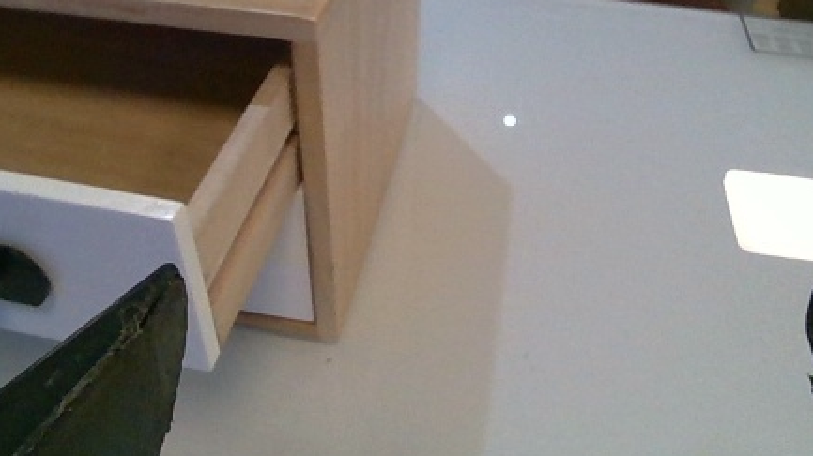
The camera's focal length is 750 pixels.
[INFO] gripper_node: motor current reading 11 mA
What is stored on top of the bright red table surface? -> The table surface isn't red; it is a pale whitish grey.
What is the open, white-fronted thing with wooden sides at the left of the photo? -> A drawer
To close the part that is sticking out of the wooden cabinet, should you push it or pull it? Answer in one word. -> Push
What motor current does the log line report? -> The log line reports a motor current of 11 mA.
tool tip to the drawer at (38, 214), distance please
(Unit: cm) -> approx. 18.8 centimeters
